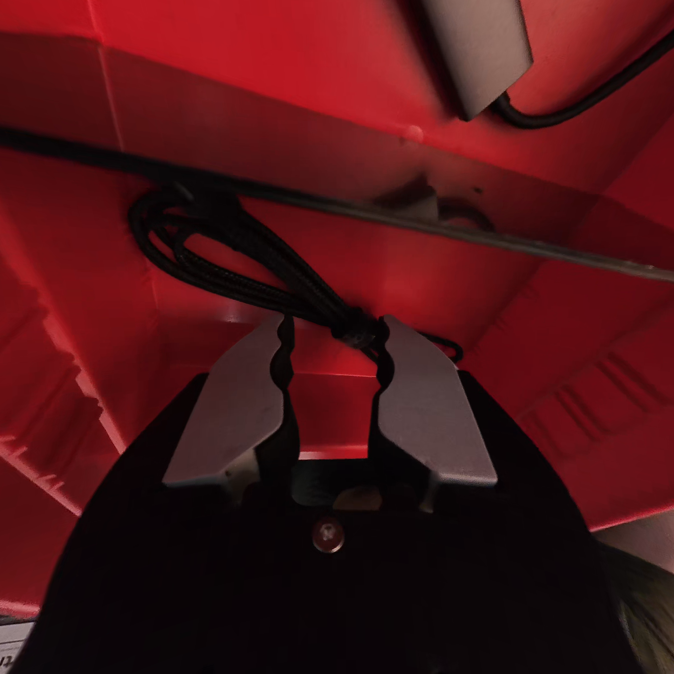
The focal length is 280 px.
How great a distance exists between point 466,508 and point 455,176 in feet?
0.365

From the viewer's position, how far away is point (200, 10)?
0.237 ft

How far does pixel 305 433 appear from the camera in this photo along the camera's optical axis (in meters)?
0.157

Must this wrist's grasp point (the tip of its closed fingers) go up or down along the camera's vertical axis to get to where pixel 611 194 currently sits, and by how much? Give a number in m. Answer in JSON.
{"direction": "up", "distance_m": 0.051}

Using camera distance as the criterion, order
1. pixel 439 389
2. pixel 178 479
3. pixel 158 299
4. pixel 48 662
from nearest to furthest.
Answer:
pixel 48 662 < pixel 178 479 < pixel 439 389 < pixel 158 299

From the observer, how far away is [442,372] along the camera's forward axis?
0.092 m

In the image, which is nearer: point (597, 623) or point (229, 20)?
point (597, 623)

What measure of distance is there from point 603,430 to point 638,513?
31 millimetres

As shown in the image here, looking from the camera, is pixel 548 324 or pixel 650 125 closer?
pixel 650 125

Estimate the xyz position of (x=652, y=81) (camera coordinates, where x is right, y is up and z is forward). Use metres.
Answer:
(0.106, 0.086, 0.095)

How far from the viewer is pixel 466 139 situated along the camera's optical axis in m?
0.101

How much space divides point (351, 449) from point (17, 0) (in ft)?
0.594

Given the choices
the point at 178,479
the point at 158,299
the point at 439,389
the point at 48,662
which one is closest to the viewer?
the point at 48,662

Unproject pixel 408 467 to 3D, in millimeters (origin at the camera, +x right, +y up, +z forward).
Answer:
(17, -31, 66)

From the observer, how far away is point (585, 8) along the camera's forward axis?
0.080 m

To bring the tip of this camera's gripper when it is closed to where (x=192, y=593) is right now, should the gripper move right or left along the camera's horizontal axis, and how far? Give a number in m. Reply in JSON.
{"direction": "left", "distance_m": 0.022}

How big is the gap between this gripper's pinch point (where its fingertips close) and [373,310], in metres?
0.023

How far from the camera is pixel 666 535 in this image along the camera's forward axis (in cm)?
40.9

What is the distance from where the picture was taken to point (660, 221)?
0.344 feet

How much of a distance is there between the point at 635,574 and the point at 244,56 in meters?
0.705

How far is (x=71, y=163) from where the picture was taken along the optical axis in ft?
0.235

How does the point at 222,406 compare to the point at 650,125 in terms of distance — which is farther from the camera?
the point at 650,125

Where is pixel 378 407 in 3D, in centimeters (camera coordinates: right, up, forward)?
(1.2, -2.0, 7.9)

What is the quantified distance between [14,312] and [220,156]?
0.235ft

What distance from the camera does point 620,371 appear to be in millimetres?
115

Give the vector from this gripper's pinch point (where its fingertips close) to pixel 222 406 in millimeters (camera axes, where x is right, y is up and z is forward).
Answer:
(-32, -29, -64)
